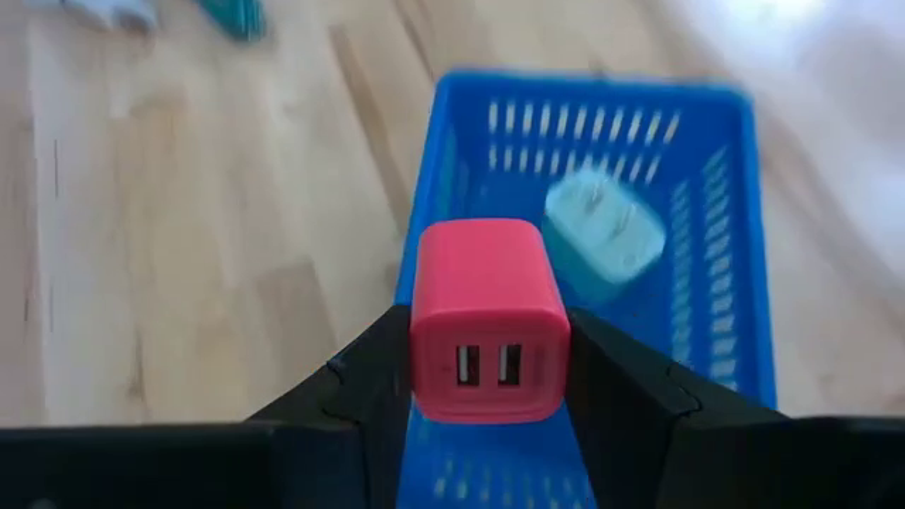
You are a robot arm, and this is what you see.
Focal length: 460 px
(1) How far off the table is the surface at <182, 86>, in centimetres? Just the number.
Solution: 0.0
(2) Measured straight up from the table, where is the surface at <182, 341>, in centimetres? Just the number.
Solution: 0.0
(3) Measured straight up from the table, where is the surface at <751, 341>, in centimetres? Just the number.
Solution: 5.4
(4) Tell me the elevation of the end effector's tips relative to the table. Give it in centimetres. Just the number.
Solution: 9.5
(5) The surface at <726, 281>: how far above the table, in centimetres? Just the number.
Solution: 4.3
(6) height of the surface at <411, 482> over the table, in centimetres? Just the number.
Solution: 4.8
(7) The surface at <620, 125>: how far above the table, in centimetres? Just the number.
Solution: 4.2
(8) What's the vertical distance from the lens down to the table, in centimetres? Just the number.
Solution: 20.5
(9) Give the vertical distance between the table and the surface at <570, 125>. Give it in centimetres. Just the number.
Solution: 4.0
